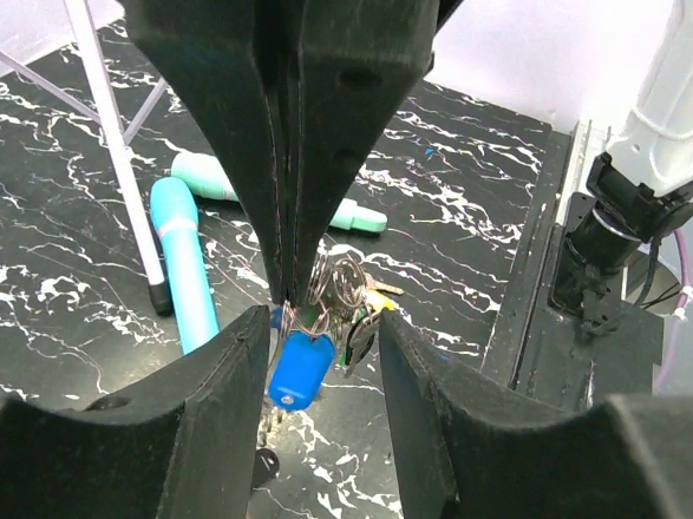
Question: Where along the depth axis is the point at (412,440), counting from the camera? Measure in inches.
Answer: 3.4 in.

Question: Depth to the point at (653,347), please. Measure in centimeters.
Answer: Maybe 46.8 cm.

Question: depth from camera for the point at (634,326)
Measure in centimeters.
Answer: 48.1 cm, roughly.

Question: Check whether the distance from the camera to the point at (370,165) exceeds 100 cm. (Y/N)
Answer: N.

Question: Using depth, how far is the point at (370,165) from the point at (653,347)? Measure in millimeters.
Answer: Best guess: 364 mm.

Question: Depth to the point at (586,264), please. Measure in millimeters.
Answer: It's about 510 mm away.

